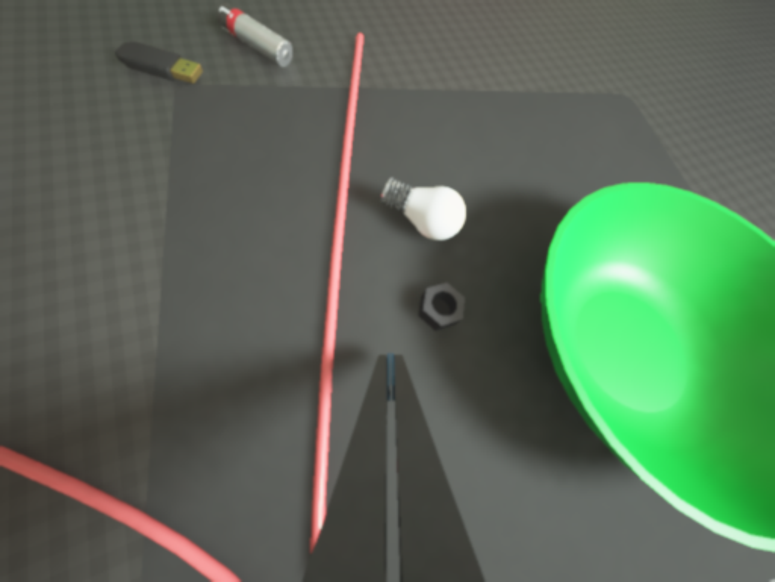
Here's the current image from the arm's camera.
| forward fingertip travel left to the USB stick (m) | 0.094 |
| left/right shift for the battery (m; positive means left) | 0.085 |
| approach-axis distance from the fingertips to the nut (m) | 0.030 |
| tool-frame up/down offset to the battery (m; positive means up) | 0.161 |
